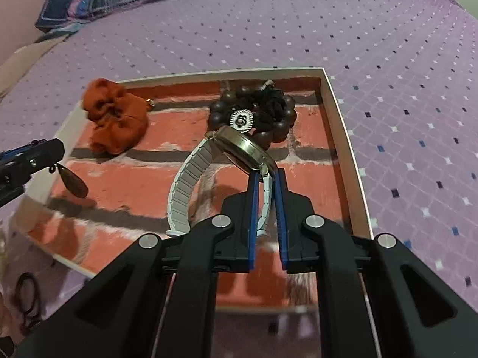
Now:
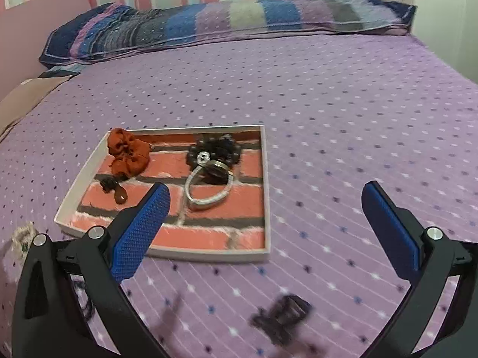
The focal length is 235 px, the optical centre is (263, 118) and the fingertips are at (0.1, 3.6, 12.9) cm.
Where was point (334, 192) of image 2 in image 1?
[434, 172]
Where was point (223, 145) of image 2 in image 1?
[270, 98]
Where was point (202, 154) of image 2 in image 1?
[239, 115]
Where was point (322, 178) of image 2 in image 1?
[415, 150]
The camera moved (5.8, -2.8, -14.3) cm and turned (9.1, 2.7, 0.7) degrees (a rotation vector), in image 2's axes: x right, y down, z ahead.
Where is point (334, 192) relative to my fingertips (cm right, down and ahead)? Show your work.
Match in image 1: (434, 172)
Lens distortion: too large to triangulate
Depth by eye ≈ 32.2 cm
Right of the camera ≈ 10.5 cm
Down from the camera ≈ 10.8 cm
Offset = (right, down, depth) - fingertips = (10.5, 10.8, 32.2) - (0.1, 3.6, 12.9) = (10.4, 7.2, 19.3) cm
Between the fingers? no
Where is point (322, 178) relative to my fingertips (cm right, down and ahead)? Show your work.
Match in image 1: (415, 150)
Lens distortion: too large to triangulate
Depth by eye ≈ 34.6 cm
Right of the camera ≈ 9.2 cm
Down from the camera ≈ 9.2 cm
Offset = (right, down, depth) - fingertips = (9.2, 9.2, 34.6) - (0.1, 3.6, 12.9) = (9.1, 5.6, 21.7) cm
Between the fingers? no
